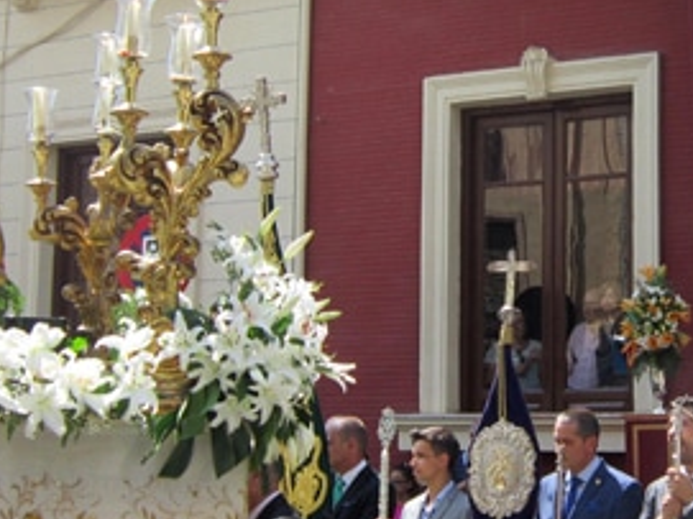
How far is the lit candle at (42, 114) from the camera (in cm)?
662.7
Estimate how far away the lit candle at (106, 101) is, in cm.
634.0
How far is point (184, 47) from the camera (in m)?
5.930
